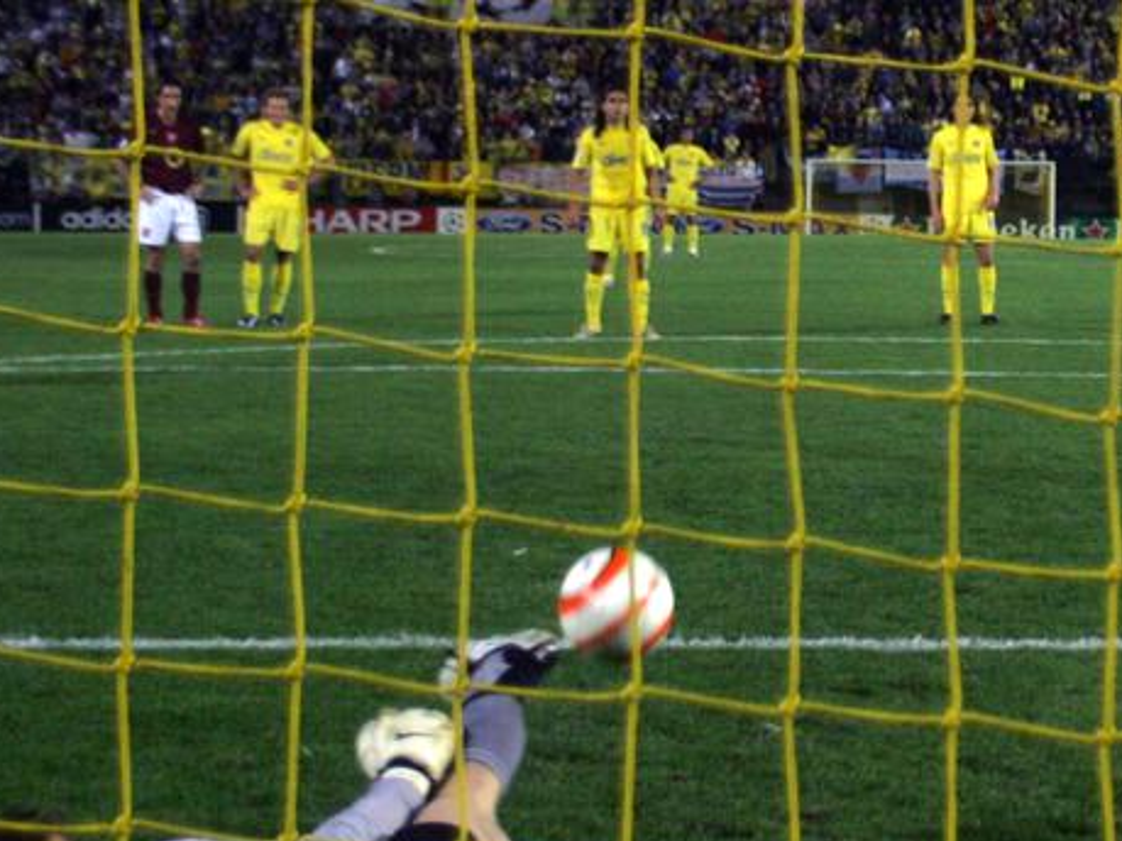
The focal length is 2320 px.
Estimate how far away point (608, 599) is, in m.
4.676
